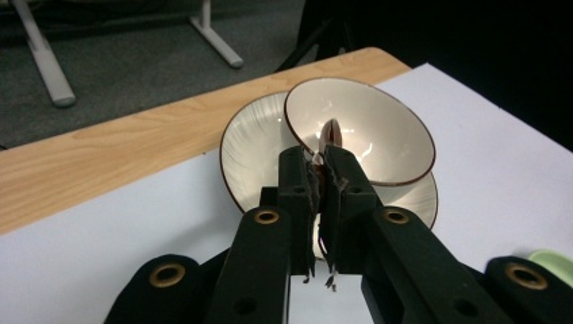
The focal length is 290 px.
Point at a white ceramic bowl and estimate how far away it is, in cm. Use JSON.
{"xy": [387, 138], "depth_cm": 24.8}
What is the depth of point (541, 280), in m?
0.055
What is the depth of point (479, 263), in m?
0.242
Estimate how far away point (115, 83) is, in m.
1.252
